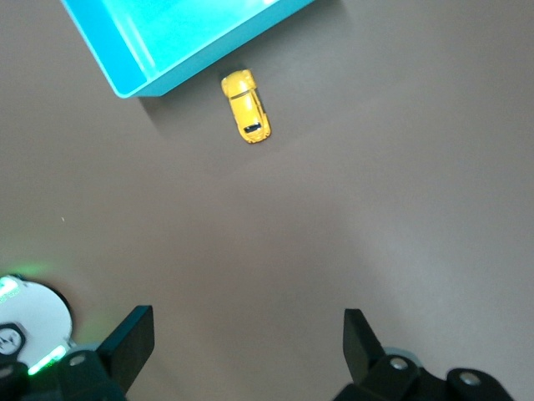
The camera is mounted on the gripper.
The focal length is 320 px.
What is the distance between the camera and the yellow beetle car?
1: 99 cm
2: 47 cm
Answer:
2
quick check: the yellow beetle car left or right of the tool tip
1: left
2: right
Answer:
1
